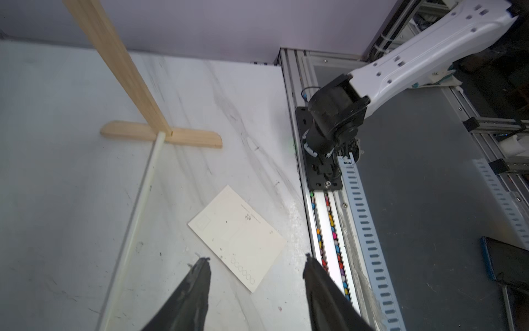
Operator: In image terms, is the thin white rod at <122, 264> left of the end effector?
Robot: Yes.
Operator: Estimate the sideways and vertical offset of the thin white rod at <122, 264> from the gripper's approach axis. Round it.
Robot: Shift 20 centimetres left and 16 centimetres down.
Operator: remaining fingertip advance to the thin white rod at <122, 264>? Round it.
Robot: 12 centimetres along the approach axis.
